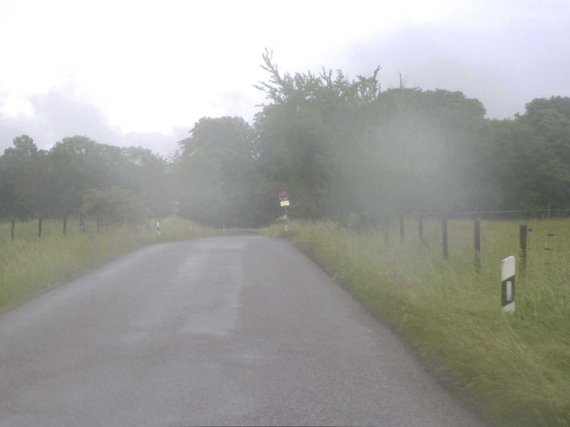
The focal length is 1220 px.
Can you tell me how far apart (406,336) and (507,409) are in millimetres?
6237

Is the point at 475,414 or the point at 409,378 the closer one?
the point at 475,414

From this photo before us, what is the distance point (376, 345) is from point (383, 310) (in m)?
4.71

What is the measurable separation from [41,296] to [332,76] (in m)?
38.4

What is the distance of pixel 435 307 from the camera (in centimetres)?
1288

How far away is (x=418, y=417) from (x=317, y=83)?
153 feet

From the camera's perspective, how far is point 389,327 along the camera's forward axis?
15.0 meters

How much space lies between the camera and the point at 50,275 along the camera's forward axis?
2250cm

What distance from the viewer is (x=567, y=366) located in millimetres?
9321

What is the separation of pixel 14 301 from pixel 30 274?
351 cm

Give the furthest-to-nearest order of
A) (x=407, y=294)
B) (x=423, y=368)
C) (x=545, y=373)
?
(x=407, y=294)
(x=423, y=368)
(x=545, y=373)

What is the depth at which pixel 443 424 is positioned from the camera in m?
8.54

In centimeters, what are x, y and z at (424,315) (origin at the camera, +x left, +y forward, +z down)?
(-166, 1462, 121)

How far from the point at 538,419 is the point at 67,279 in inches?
652

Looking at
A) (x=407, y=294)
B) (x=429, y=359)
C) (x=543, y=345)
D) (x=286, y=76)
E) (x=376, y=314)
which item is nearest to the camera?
(x=543, y=345)

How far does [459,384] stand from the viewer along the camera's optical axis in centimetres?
1087

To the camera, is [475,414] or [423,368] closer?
[475,414]

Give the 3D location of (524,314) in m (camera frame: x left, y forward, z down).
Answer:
(-2.28, 11.66, 0.95)

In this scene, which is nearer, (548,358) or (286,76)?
(548,358)

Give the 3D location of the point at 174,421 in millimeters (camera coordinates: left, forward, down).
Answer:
(745, 8239, 1395)

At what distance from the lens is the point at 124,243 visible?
35814 mm

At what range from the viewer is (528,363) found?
881 cm

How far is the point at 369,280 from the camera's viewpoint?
833 inches
